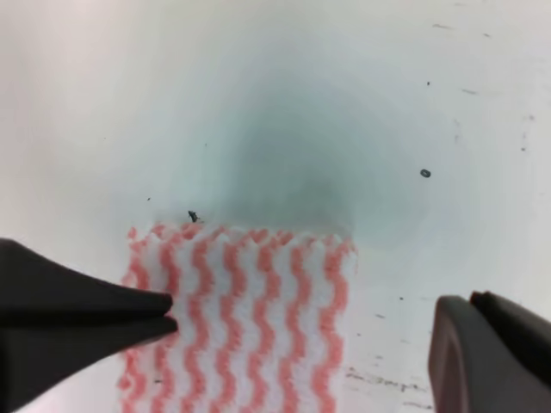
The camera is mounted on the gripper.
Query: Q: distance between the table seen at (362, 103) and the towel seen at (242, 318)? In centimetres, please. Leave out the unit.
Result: 9.9
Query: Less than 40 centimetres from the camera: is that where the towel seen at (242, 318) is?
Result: yes
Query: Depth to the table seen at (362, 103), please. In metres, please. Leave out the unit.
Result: 0.214
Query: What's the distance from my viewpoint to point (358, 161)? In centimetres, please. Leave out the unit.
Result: 21.4
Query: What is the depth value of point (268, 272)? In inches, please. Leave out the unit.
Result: 7.6
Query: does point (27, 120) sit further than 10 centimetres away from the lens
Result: yes
